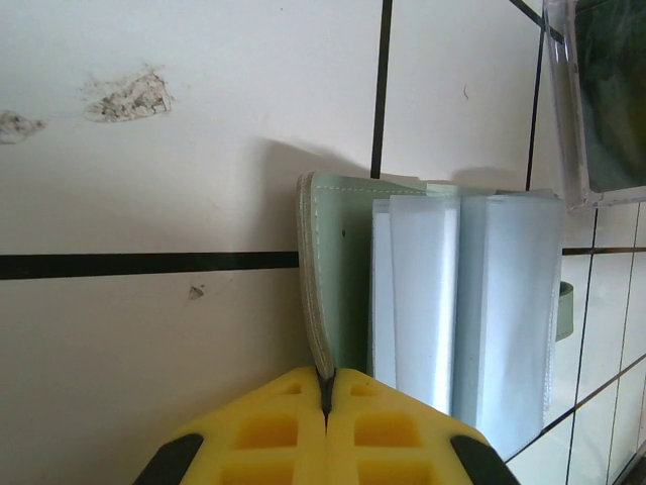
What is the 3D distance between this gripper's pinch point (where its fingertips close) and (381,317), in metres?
0.03

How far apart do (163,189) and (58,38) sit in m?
0.03

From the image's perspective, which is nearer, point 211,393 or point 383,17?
point 211,393

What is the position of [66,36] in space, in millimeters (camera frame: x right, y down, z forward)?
(-41, -34, 64)

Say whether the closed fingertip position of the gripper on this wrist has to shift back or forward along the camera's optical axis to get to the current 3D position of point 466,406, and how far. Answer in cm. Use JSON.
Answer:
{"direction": "forward", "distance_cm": 5.5}

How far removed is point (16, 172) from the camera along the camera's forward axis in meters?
0.06

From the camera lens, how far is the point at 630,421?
35.7cm

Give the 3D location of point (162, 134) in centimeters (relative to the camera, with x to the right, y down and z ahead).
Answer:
(-3.0, -2.1, 7.5)

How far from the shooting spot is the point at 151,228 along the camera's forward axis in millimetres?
76

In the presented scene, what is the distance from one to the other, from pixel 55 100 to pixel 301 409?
67 millimetres

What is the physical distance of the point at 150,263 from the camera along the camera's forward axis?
0.08m

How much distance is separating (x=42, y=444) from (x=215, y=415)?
1.16 inches

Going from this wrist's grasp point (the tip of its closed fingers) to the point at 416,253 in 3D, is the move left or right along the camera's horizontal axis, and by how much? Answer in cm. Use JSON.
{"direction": "right", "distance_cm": 2.5}

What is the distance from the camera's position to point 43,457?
2.68 inches

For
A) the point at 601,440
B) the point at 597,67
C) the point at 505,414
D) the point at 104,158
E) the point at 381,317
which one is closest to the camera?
the point at 104,158

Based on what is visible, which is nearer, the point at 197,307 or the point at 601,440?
the point at 197,307

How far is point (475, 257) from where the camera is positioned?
13.8cm

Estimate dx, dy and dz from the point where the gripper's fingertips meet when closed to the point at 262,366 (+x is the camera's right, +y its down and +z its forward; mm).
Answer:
(-15, -5, 2)

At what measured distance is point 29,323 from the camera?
0.07 m

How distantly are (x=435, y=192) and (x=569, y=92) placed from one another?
11.4cm

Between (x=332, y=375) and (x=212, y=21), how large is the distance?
0.253 feet

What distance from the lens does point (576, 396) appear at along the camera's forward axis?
0.825 feet

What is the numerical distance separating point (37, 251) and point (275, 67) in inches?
2.36

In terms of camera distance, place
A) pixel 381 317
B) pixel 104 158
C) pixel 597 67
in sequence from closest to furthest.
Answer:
pixel 104 158 → pixel 381 317 → pixel 597 67

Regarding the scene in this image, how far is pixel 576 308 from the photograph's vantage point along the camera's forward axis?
235 mm

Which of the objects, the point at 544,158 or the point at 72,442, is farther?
the point at 544,158

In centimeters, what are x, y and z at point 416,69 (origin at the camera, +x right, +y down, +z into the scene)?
(2.9, -5.3, 12.1)
